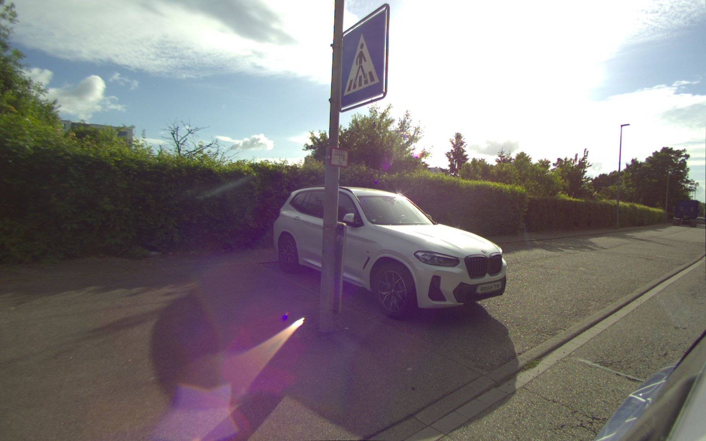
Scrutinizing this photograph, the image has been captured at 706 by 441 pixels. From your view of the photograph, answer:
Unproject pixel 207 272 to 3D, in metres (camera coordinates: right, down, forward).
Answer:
(-2.47, 0.95, 6.40)

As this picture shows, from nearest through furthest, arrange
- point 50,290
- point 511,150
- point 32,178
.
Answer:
point 50,290 < point 32,178 < point 511,150

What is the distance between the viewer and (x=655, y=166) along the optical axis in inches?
2850

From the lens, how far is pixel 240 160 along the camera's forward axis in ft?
33.5

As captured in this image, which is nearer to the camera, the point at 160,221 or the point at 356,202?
the point at 356,202

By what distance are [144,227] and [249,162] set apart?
3545mm

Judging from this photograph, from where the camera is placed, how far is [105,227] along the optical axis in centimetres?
714

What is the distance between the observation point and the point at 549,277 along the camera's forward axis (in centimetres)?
802

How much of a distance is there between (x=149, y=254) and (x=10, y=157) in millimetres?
2742

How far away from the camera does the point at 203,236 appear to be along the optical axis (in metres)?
8.52

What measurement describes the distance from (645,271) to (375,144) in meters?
9.36

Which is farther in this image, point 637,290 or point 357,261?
point 637,290

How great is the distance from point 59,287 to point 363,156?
1072 centimetres

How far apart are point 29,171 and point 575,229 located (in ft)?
93.0

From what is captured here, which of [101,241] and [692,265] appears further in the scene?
[692,265]

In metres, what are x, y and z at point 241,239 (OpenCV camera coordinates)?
(-2.64, 0.54, 8.97)

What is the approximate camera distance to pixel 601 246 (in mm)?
15587

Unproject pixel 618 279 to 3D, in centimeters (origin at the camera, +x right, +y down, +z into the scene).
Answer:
(592, 134, 800)

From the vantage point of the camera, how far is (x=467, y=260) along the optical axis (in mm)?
4477

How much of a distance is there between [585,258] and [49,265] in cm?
1330

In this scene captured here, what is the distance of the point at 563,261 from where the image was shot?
10375mm

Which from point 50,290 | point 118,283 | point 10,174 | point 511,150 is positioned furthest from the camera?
point 511,150

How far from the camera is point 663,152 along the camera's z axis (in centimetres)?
7269
